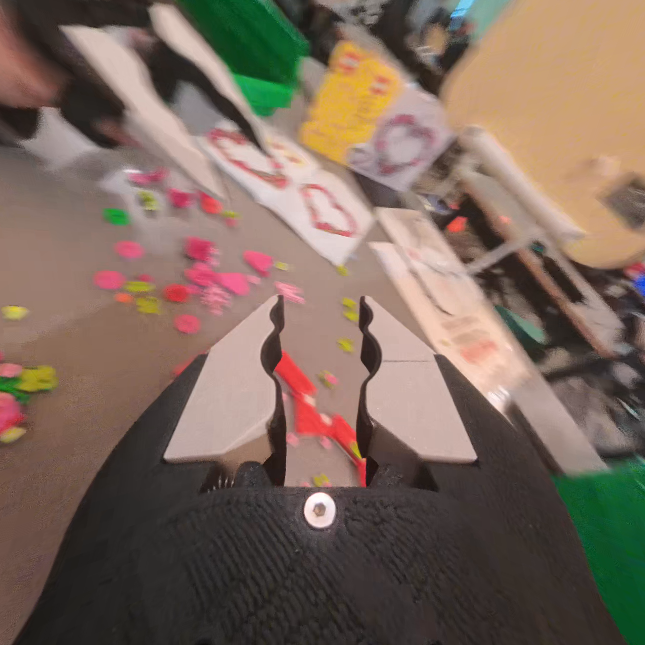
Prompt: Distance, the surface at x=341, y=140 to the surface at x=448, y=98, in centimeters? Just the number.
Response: 16.5

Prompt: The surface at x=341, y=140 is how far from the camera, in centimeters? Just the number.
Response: 45.5

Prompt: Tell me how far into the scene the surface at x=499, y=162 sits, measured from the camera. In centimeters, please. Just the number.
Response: 35.2

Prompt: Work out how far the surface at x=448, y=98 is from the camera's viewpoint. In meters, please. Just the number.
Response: 0.366

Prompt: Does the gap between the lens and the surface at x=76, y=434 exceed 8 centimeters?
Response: Yep

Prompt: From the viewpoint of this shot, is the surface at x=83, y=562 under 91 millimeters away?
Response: Yep

